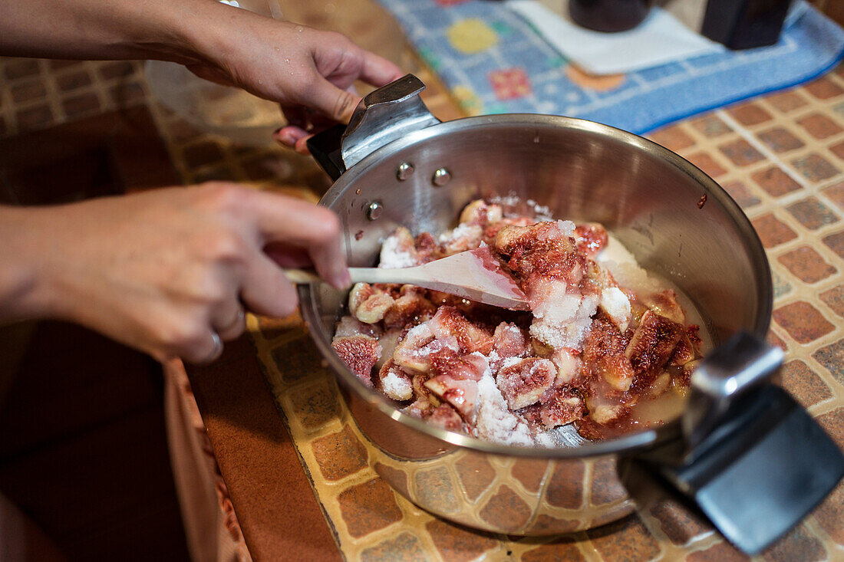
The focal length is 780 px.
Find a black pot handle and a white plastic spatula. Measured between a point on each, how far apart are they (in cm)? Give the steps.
Black pot handle: at (373, 125), depth ≈ 45.0 cm
White plastic spatula: at (445, 277), depth ≈ 44.1 cm
Gap across the image ≈ 9.8 cm
Depth gap = 45.0 - 44.1 = 0.9 cm
Total distance = √(gap across the image² + depth gap²) = √(9.8² + 0.9²) = 9.8 cm
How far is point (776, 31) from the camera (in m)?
0.656
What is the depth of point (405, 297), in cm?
47.1
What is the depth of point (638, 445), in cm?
32.5
